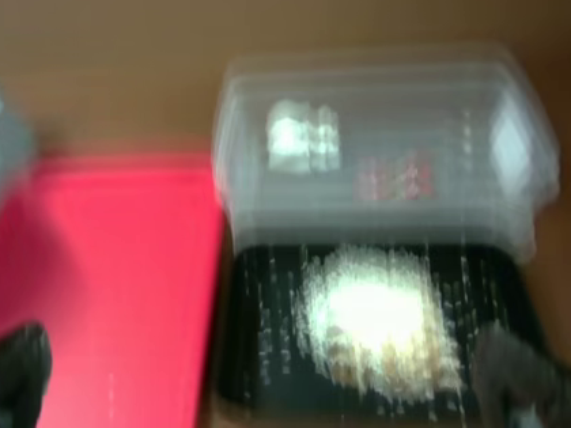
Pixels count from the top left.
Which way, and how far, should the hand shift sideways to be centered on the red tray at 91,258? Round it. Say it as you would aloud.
Left nineteen centimetres
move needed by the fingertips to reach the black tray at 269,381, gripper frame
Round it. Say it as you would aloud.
Right one centimetre, down twenty-five centimetres, forward twenty-one centimetres
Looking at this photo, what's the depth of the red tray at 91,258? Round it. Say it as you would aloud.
Fifty centimetres
